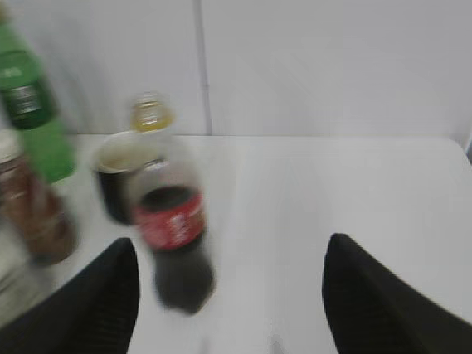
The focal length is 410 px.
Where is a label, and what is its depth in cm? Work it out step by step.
Position in the image: (29, 104)
Endpoints: (22, 86), (34, 127)
Apparent size = sqrt((34 - 22)^2 + (127 - 86)^2) = 43 px
Actual size: about 4.9 cm
Distance from the camera = focal length * actual size / apparent size = 410 * 4.9 / 43 = 46.7 cm
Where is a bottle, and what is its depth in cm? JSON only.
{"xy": [16, 78], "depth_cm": 44.6}
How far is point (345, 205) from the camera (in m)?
0.43
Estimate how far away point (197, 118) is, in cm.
58.7
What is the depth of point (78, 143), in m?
0.58
